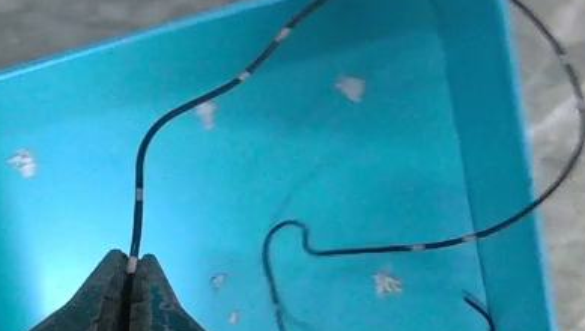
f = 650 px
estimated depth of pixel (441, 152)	23.8 cm
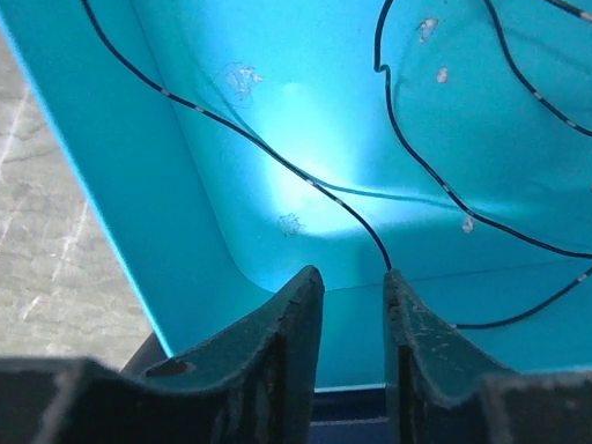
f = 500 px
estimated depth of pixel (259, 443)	7.4 cm
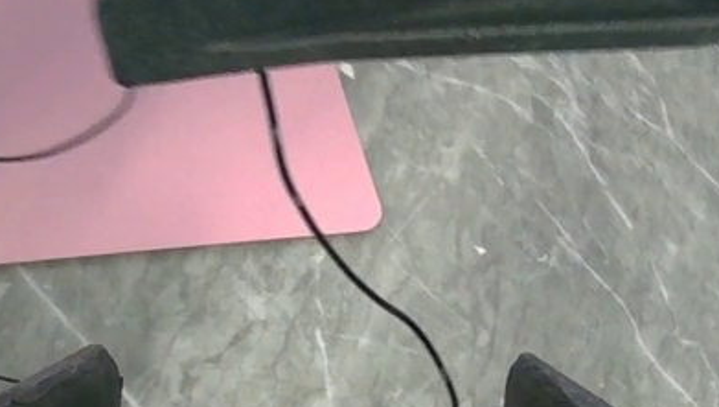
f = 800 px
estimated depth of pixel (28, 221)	33.5 cm
